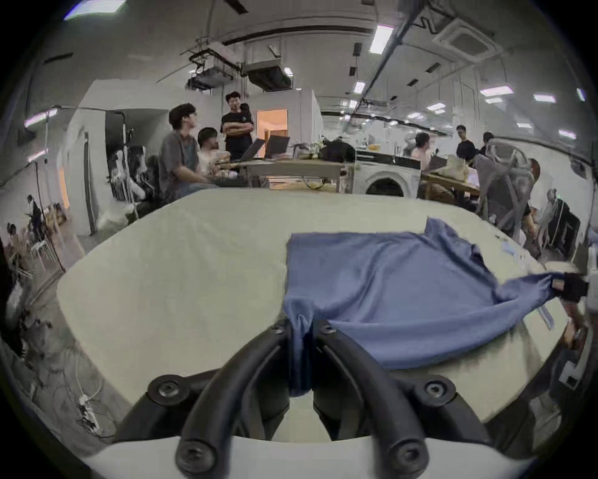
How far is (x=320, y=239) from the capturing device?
1.470 feet

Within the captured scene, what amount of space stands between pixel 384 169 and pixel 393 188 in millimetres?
193

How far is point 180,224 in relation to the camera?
545 millimetres

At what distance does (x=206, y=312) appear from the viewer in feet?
0.822

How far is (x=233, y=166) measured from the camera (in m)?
1.137

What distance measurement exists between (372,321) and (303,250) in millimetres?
223

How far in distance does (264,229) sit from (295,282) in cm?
24.6

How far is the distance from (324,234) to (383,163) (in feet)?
3.690

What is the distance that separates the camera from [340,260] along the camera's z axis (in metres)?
0.377

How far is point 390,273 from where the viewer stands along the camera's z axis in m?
0.337

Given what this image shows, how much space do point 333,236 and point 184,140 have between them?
1.546m

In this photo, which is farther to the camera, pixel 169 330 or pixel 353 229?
pixel 353 229

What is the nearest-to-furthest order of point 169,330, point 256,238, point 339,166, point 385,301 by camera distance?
point 169,330 → point 385,301 → point 256,238 → point 339,166

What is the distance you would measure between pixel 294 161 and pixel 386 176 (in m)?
0.754

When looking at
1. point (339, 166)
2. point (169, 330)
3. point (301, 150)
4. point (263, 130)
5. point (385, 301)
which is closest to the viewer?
point (169, 330)

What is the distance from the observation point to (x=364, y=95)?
18.414 feet

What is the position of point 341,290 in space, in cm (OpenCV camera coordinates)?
(7.4, 8.8, 29.7)

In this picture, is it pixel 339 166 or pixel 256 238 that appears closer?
pixel 256 238

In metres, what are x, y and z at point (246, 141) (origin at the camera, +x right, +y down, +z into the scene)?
(-0.713, -1.331, 2.091)

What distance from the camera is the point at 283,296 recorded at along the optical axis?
29.3 cm

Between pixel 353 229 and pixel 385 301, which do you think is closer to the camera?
pixel 385 301

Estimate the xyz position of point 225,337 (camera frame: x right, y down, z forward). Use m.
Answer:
(-0.105, 0.139, 0.215)

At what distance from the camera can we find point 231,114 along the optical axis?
6.162ft
